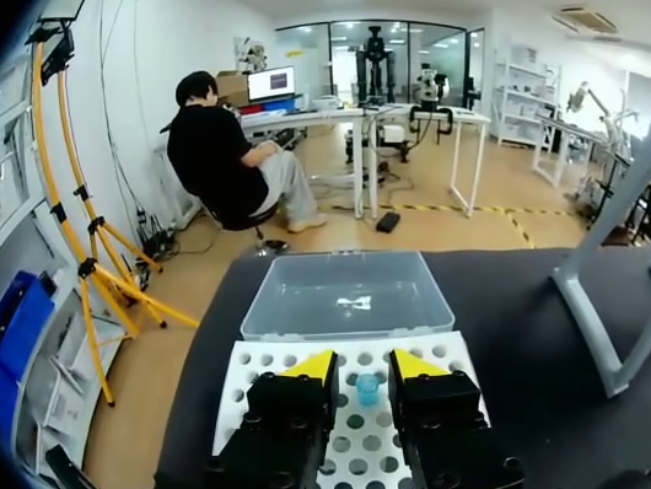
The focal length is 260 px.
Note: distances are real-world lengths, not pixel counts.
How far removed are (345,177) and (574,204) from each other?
2.38 metres

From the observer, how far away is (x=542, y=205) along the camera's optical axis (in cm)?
175.8

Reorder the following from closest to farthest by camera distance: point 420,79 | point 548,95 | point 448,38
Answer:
point 420,79 → point 548,95 → point 448,38

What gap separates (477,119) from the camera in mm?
1236

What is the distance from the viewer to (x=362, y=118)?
1.37 m

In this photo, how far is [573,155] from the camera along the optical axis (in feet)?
9.01

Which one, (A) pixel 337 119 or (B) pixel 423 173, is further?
(B) pixel 423 173

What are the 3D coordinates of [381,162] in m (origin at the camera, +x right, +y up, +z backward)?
(0.575, 0.872, -2.634)

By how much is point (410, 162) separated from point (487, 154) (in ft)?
4.12

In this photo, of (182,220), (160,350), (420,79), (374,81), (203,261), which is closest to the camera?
(160,350)

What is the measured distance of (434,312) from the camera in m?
0.17

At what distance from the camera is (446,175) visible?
2.34m

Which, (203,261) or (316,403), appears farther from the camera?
(203,261)

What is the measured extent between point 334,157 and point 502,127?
2.85 m

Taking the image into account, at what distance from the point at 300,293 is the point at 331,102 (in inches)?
57.83

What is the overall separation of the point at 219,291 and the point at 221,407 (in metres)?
0.18

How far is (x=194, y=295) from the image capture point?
138.5 cm

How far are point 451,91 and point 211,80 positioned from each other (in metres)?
5.22

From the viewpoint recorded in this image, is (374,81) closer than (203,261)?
No

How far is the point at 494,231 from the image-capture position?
153.3cm

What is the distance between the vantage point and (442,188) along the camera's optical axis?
2.10m

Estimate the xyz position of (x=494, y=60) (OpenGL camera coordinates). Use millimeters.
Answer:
(2627, 3130, -2834)

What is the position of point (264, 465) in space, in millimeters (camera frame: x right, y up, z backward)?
(-19, -58, -50)
